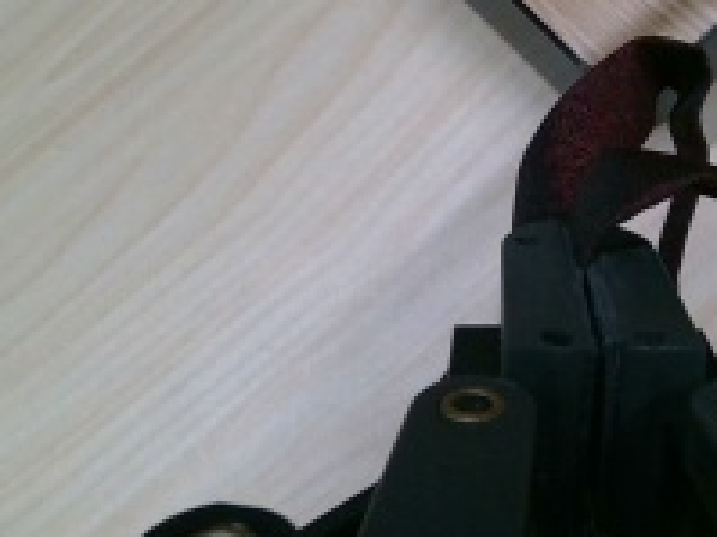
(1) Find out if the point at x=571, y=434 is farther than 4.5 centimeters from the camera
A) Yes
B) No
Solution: A)
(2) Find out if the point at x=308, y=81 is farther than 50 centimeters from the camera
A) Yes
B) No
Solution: B)
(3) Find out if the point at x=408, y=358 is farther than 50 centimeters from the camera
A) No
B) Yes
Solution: A)
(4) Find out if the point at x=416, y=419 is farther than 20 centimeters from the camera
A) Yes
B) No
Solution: B)
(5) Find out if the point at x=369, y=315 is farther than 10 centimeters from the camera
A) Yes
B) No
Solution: A)
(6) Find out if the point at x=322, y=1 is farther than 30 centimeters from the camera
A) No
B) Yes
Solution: A)
